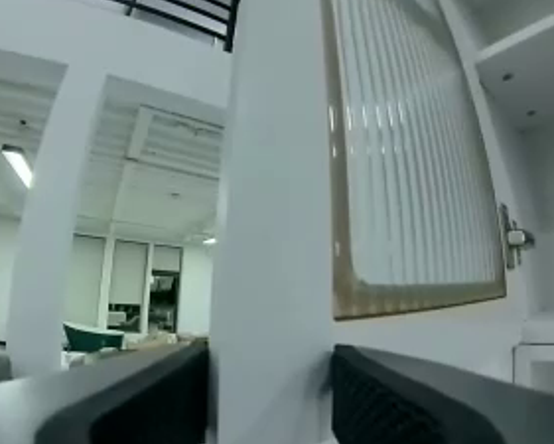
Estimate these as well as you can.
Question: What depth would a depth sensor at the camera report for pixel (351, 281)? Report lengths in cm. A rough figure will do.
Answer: 13

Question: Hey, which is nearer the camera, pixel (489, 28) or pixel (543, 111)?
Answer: pixel (543, 111)

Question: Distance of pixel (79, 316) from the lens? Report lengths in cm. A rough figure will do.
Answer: 480

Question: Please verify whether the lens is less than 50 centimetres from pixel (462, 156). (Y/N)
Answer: Y.

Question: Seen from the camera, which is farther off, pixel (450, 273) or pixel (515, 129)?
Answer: pixel (515, 129)

